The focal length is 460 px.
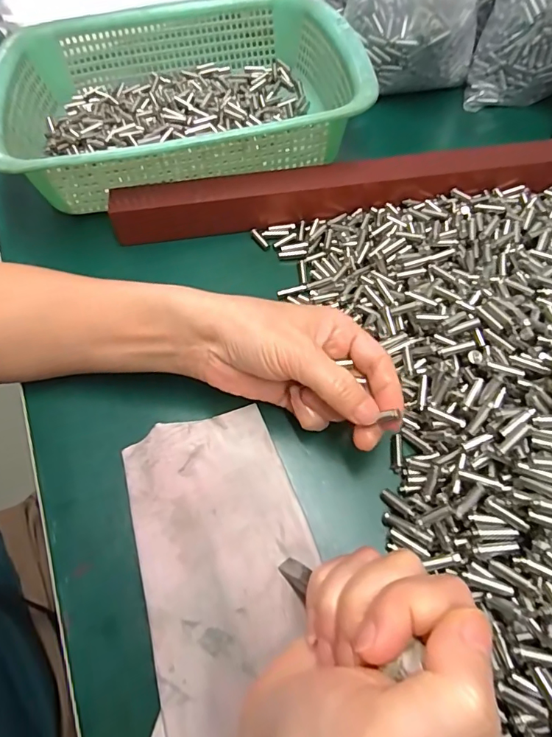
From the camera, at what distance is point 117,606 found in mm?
248

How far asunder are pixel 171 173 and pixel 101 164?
0.166 feet

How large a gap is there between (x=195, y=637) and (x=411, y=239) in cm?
26.5

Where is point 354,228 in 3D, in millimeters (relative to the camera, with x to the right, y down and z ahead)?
(60, -110, 336)

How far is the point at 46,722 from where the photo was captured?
345 millimetres

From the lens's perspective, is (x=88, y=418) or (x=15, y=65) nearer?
(x=88, y=418)

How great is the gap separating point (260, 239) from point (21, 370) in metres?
0.188

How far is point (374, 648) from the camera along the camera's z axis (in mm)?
164

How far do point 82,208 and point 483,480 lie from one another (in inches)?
13.06

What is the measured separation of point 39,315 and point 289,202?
20.1 centimetres

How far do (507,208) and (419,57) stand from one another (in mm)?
177

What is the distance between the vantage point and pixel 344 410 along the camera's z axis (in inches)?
9.13

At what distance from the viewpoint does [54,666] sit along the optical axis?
37.5 centimetres

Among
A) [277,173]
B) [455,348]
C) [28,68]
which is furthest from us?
[28,68]

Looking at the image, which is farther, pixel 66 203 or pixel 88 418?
pixel 66 203

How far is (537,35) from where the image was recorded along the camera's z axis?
1.177ft

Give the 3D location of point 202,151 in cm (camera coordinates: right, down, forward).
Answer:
(-5.5, -16.2, 31.3)

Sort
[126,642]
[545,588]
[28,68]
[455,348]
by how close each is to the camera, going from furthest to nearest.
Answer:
[28,68]
[455,348]
[126,642]
[545,588]

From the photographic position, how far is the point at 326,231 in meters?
0.344

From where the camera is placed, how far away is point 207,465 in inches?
10.70

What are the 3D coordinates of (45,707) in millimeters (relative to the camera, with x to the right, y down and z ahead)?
(-155, 219, 349)

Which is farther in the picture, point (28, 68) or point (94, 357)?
point (28, 68)

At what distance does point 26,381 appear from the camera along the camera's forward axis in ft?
0.950
